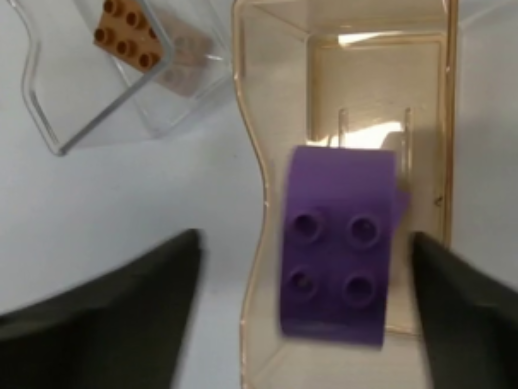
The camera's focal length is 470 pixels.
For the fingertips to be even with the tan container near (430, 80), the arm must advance four inches.
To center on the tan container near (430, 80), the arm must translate right.
